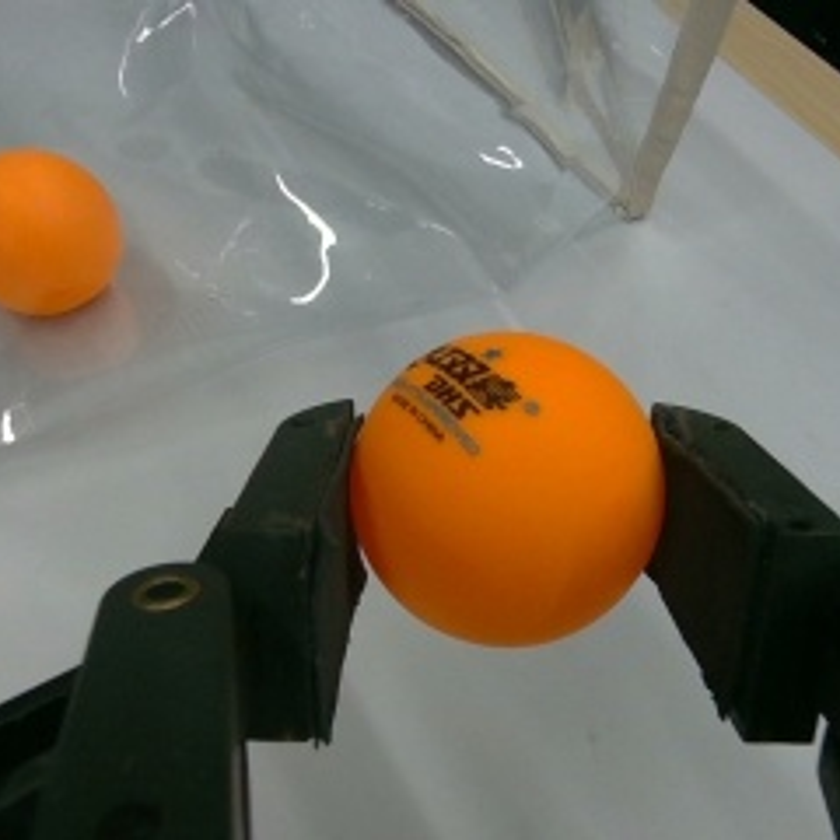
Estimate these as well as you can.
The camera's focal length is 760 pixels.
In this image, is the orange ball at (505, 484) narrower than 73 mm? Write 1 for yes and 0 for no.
1
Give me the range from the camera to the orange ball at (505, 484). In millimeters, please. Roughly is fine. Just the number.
70
